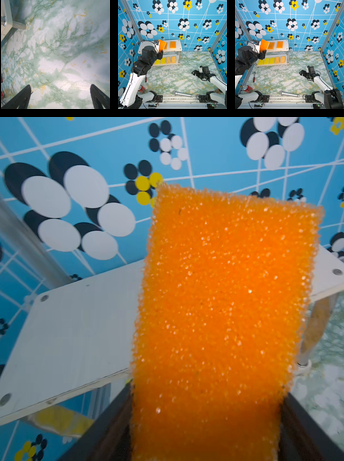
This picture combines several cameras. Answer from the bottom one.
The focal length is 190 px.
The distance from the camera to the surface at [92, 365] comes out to twenty-seven centimetres.
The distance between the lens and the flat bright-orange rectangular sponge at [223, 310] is seven centimetres.
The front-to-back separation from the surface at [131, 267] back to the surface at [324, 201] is fourteen centimetres.
